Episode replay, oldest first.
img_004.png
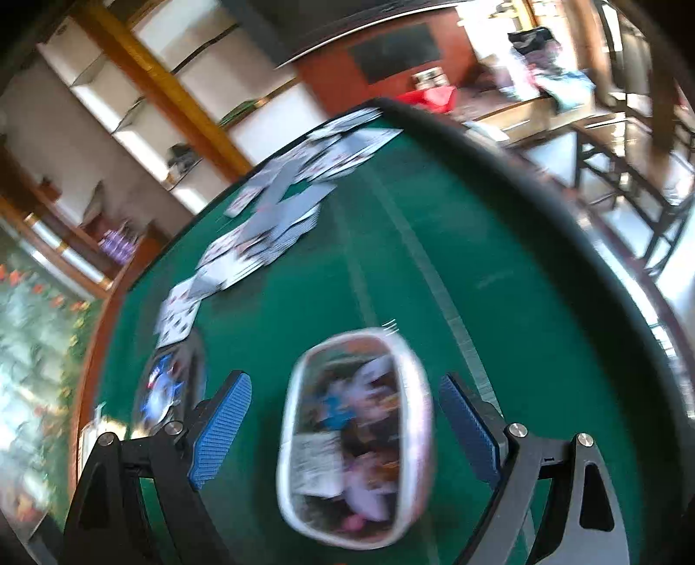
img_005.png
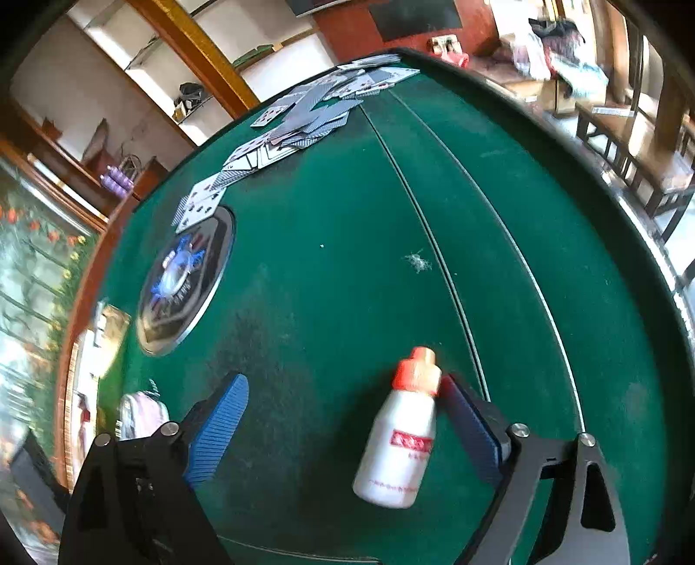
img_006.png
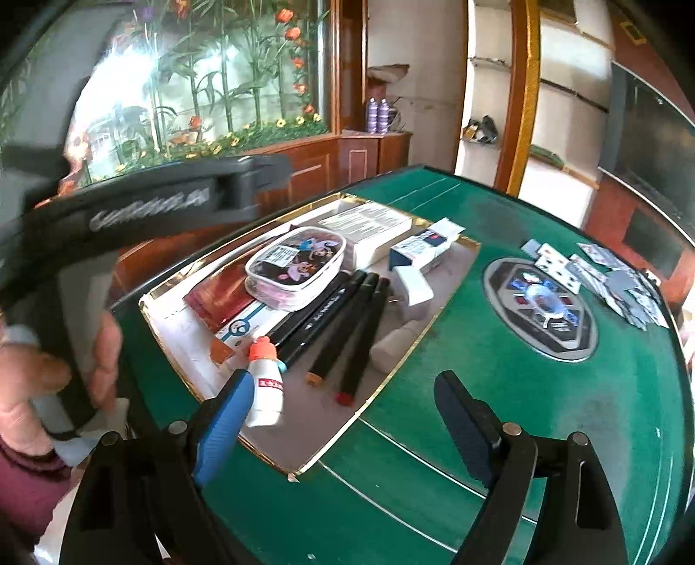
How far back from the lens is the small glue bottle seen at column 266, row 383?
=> 6.6 inches
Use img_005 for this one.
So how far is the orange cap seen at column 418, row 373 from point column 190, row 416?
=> 3.6 inches
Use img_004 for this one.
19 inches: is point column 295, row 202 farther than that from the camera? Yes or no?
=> no
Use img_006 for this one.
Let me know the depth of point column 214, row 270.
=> 11.0 inches
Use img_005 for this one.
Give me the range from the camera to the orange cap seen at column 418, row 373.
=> 4.2 inches
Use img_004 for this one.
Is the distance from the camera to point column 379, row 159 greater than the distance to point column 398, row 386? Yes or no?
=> yes
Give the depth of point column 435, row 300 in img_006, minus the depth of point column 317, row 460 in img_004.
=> 6.6 inches
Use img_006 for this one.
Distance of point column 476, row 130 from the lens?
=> 44.7 inches
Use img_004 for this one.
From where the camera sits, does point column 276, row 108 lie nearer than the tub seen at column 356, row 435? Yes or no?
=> no
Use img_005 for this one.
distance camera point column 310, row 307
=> 6.7 inches
